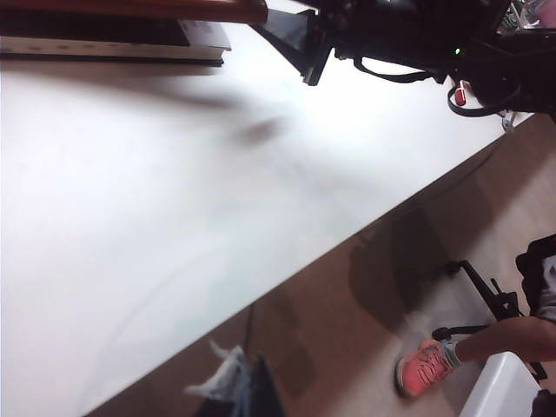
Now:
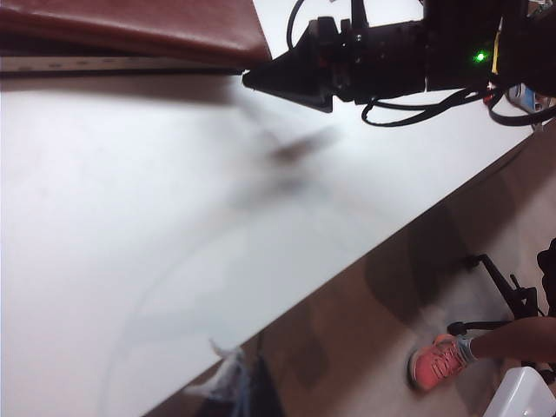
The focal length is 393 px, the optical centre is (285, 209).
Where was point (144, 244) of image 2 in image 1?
[127, 221]
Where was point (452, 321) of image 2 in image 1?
[436, 327]
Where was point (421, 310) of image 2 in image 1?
[406, 316]
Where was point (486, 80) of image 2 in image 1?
moved
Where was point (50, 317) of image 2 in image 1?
[32, 287]
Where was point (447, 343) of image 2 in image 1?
[432, 348]
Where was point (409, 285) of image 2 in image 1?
[393, 292]
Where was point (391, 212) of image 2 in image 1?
[371, 201]
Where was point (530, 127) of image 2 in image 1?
[501, 125]
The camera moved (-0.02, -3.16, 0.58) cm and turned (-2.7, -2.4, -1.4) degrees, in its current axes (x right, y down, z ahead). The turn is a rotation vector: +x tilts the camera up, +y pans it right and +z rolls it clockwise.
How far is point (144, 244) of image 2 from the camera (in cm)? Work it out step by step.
Match in image 1: (127, 221)
Lens distortion: small
Without the rotation = (127, 221) rotated by (2.7, 2.4, 1.4) degrees = (146, 199)
Disparity in y = 199 - 244 = -45 px
Pixels from centre = 199 - 209 = -10 px
Depth = (focal length · move down - pixels from centre · move ahead) / disparity = (393 · (-3.16) - (-10) · 0.58) / (-45) = (-1241.88 - (-5.8)) / (-45) = -1236.08 / (-45) = 27.5 cm
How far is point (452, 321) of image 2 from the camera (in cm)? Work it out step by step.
Match in image 1: (436, 327)
Lens distortion: small
Without the rotation = (436, 327) rotated by (2.7, 2.4, 1.4) degrees = (450, 313)
Disparity in y = 313 - 321 = -8 px, too small to triangulate
Depth ≈ 155.8 cm
